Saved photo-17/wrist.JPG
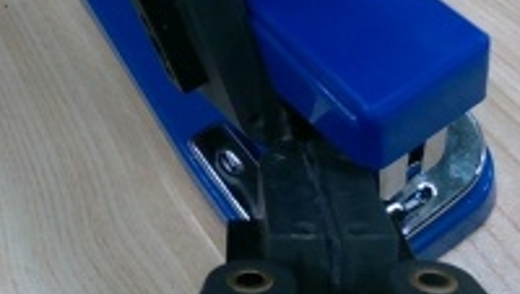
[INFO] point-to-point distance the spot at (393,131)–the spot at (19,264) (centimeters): 9.9
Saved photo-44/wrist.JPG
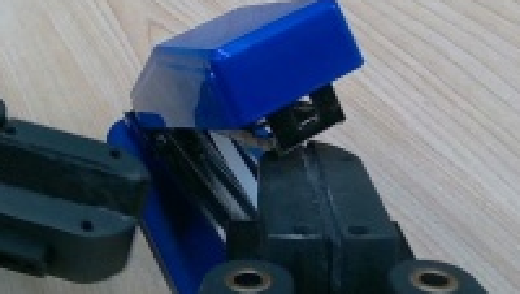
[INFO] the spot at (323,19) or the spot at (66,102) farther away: spot at (66,102)
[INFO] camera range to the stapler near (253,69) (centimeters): 7.9
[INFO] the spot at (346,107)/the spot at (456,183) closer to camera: spot at (456,183)
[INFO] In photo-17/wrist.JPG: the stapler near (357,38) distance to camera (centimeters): 8.3
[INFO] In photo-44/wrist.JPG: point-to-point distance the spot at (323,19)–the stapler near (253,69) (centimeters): 1.2
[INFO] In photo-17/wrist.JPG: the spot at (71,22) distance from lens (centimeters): 17.5
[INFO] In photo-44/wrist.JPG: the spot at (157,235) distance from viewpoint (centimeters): 17.5
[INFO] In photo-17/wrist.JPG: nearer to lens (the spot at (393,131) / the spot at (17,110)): spot at (393,131)
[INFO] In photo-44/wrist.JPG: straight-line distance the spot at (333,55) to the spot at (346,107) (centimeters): 13.5
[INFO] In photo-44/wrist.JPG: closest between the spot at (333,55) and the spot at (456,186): spot at (333,55)
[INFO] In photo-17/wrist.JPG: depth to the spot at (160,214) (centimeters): 13.6
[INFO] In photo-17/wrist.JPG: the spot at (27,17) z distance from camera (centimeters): 17.8
